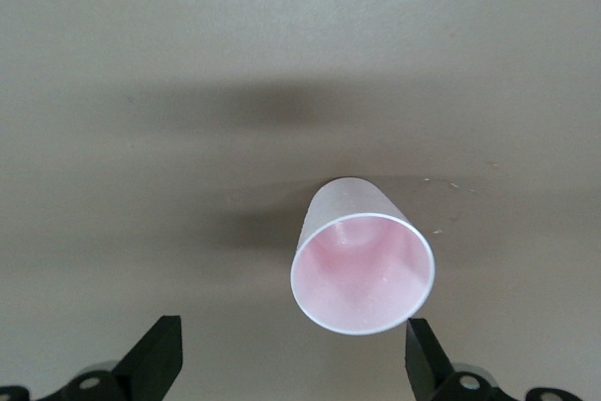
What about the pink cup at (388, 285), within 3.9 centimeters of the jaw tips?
no

